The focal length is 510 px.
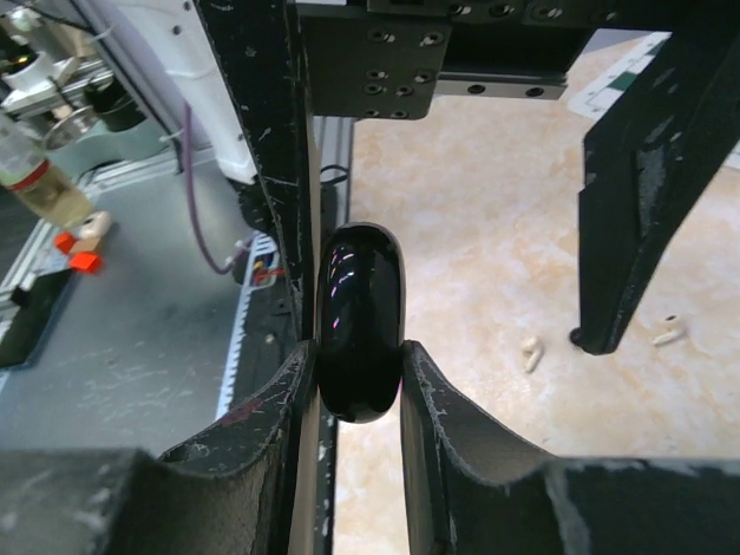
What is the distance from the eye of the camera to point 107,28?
72.3cm

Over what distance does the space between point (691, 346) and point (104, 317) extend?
0.672m

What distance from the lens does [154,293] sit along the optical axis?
67.6 cm

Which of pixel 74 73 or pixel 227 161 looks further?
pixel 74 73

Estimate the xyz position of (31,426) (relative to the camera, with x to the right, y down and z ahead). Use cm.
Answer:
(-39.8, 17.6, 59.9)

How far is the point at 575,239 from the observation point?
1.657 feet

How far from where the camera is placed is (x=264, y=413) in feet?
0.300

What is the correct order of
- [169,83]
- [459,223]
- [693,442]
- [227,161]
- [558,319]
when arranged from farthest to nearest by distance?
[169,83]
[459,223]
[227,161]
[558,319]
[693,442]

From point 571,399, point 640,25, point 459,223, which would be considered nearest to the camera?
point 640,25

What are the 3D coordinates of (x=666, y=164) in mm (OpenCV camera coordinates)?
(72, -28, 123)

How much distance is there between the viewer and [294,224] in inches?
5.18

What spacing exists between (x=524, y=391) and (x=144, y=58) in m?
0.710

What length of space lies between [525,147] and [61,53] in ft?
4.029

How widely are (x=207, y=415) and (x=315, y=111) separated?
1.401 feet

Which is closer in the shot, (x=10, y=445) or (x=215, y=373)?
(x=215, y=373)

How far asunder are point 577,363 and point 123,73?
742 mm

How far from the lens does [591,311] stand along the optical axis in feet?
0.514

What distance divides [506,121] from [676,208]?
1.862ft

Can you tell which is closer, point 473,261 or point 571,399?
point 571,399

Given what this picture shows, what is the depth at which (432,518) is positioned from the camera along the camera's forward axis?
72mm

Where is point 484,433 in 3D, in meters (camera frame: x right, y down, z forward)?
(0.019, 0.025, 0.082)

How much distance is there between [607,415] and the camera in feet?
1.291

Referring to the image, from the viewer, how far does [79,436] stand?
1.849ft
